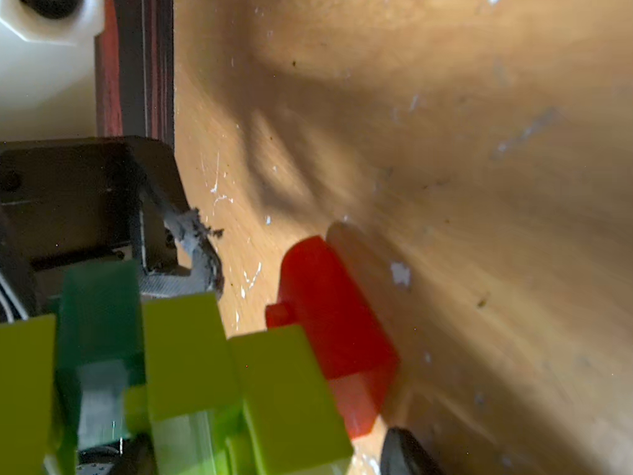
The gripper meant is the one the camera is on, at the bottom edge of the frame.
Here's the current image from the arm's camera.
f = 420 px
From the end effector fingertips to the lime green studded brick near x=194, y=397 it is 24 millimetres.
